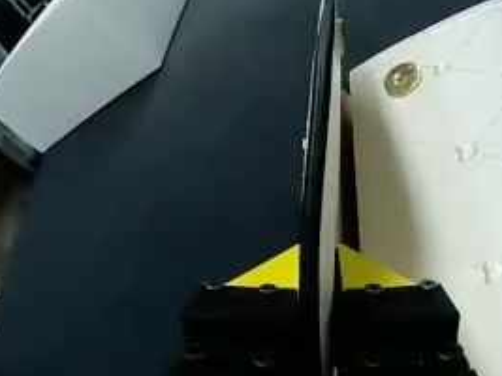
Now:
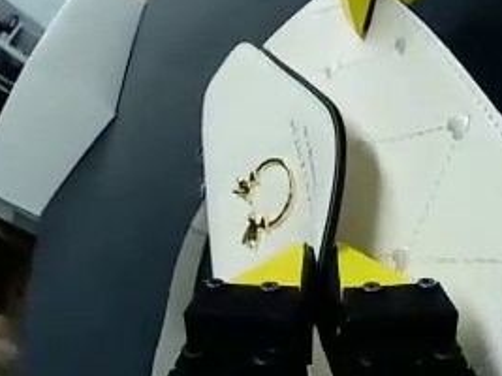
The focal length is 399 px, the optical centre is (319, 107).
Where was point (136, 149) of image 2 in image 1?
[186, 109]
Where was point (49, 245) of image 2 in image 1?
[50, 186]
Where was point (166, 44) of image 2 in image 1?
[234, 2]
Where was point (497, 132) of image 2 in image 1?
out of view
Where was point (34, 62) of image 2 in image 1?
out of view
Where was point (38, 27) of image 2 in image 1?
out of view
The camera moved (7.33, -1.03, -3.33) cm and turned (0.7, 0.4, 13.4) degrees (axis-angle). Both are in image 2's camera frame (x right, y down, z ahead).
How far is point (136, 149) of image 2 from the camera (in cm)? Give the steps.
Match in image 1: (186, 109)
Lens distortion: too large to triangulate
Depth ≈ 39.5 cm
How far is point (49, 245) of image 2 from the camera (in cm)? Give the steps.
Match in image 1: (50, 186)
Lens distortion: too large to triangulate
Depth ≈ 46.3 cm
